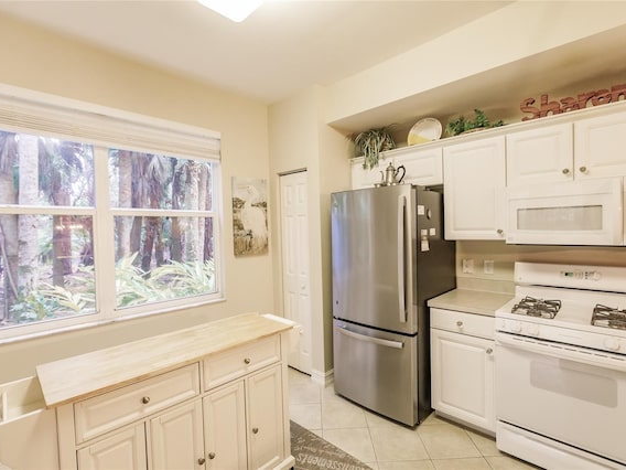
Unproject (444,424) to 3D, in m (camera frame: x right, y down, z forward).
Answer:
(0.99, 1.41, 2.23)

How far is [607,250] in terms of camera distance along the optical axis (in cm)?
198

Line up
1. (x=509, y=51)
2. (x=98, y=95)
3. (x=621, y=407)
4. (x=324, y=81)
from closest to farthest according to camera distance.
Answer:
(x=621, y=407) → (x=509, y=51) → (x=98, y=95) → (x=324, y=81)

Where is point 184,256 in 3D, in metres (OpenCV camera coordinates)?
(-1.17, 0.20, 2.85)

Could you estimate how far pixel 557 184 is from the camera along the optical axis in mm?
1816

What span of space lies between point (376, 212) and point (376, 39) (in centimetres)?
123

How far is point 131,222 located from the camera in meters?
2.53

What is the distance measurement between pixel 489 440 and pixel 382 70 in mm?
2852

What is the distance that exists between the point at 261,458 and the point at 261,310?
5.45 feet

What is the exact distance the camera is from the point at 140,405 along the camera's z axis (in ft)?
4.36

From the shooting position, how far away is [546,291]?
6.91 ft

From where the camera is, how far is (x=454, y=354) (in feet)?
7.03

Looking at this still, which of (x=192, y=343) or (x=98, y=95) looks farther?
(x=98, y=95)

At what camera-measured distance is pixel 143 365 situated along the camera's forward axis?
1.38 metres

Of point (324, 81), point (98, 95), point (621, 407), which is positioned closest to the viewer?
point (621, 407)

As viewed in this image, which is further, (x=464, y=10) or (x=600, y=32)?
(x=464, y=10)

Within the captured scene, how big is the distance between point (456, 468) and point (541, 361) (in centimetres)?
83

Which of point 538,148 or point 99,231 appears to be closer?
point 538,148

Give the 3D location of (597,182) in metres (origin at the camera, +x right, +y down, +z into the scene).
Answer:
(1.64, -0.30, 1.67)

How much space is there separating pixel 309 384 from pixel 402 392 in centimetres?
106

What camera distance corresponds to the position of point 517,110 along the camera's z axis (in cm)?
237

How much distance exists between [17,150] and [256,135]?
1838 mm

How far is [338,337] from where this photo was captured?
265cm
